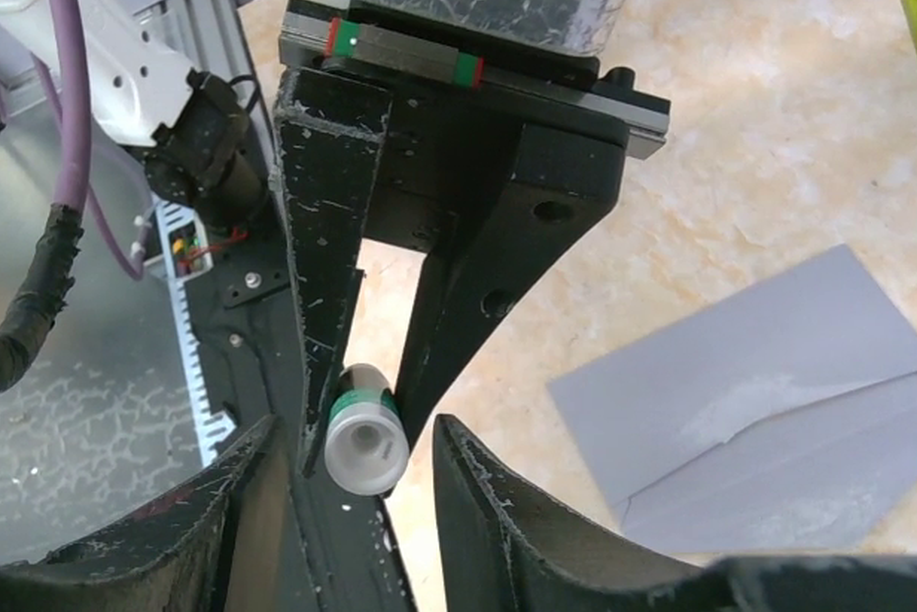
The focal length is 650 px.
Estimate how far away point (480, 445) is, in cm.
12.3
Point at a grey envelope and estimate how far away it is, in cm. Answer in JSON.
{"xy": [768, 419], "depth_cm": 41.1}
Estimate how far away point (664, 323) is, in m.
0.451
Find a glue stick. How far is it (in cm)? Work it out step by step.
Pixel: (365, 442)
Edges: (328, 429), (402, 429)
Size in pixels = 402 − 328 = 74 px
Actual size ≈ 1.7 cm
Distance from the camera = focal length × actual size / size in pixels = 650 × 1.7 / 74 = 14.9 cm
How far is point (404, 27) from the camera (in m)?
0.121
